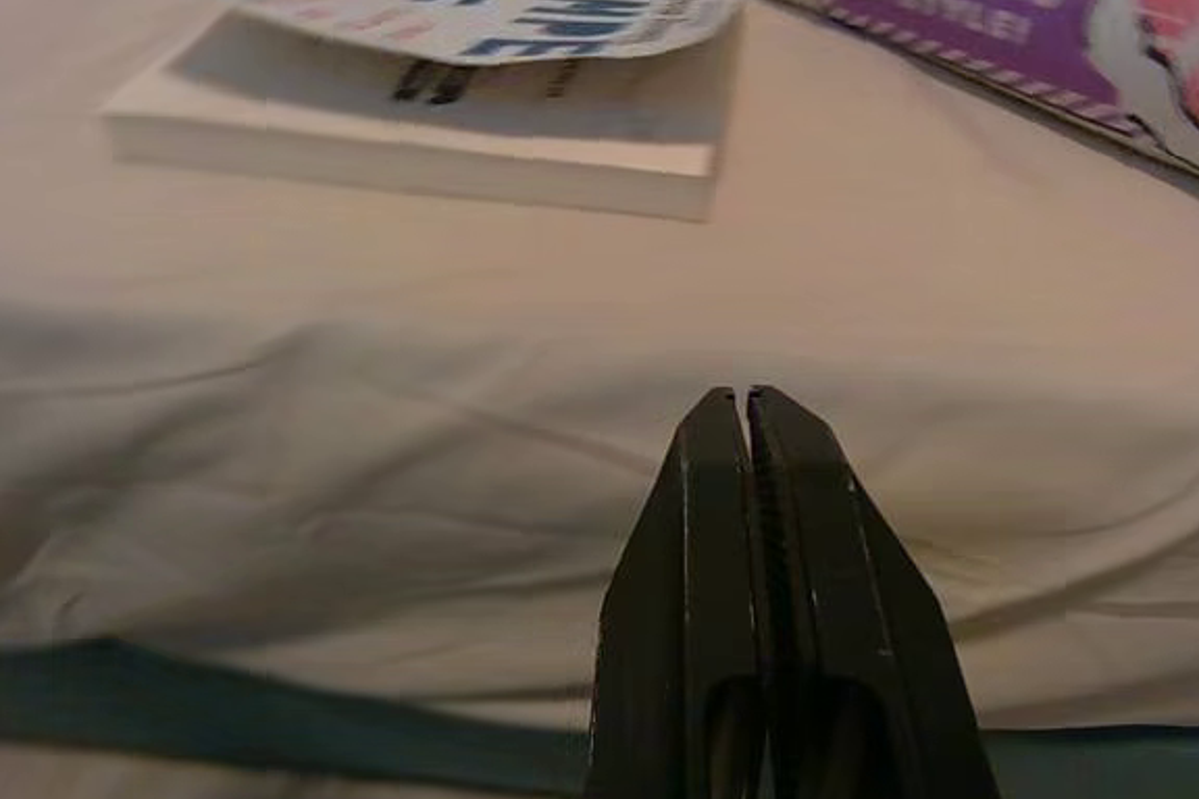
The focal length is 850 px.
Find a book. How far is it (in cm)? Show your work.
Position in the image: (261, 98)
Endpoints: (103, 110), (725, 120)
Size in pixels = √((725 − 103)² + (120 − 110)²) = 622 px
Physical size ≈ 19.2 cm
Depth = focal length × physical size / size in pixels = 850 × 19.2 / 622 = 26.2 cm
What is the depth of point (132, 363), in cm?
23.2
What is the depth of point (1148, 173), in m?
0.244
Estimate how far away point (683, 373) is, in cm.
21.9
